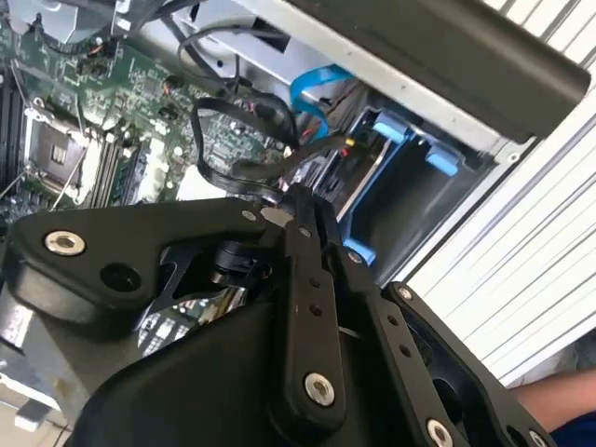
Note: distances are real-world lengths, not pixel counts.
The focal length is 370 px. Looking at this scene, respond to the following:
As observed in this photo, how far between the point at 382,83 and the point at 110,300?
14.2cm

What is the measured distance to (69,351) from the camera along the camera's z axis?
6.3 centimetres

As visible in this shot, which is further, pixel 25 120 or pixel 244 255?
pixel 25 120

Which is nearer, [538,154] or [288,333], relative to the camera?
[288,333]

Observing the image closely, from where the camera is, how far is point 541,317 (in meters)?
0.41

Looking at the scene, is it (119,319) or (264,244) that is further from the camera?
(264,244)

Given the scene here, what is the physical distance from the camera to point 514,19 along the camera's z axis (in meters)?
0.27

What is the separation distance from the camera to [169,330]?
18.25 inches

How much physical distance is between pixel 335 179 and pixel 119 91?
25.3 cm

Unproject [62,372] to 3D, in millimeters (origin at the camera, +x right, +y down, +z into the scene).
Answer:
(-40, 26, 63)

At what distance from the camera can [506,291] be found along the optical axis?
1.305ft

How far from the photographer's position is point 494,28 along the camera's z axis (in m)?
0.15

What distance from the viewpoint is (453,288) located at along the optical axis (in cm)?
41.1

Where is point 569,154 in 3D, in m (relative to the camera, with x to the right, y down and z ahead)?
(0.236, -0.059, 0.316)

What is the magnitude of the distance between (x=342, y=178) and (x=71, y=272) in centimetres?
16.0

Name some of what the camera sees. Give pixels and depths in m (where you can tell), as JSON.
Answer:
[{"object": "black plug", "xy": [328, 145], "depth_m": 0.185}, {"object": "flat black disk wire", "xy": [209, 168]}]

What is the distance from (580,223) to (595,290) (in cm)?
8.5

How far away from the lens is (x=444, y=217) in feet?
0.66
